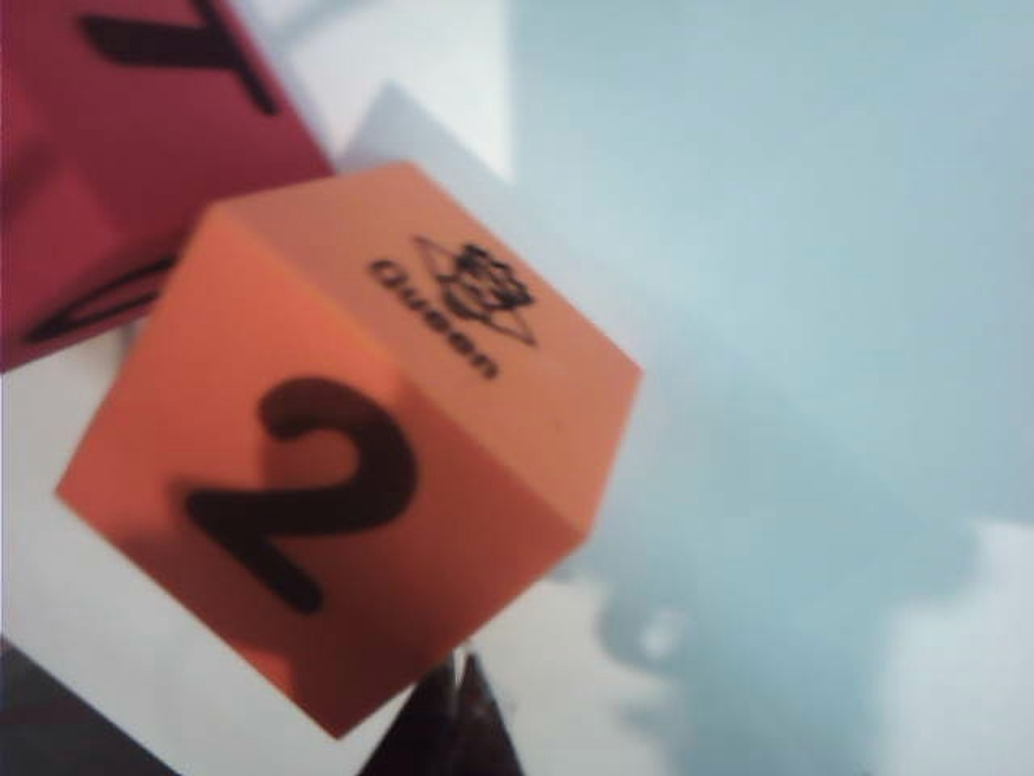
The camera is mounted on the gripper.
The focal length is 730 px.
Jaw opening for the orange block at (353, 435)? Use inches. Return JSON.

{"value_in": 1.9}

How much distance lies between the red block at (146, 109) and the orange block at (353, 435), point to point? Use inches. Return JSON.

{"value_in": 1.9}

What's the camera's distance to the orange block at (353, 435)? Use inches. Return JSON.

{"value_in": 3.0}

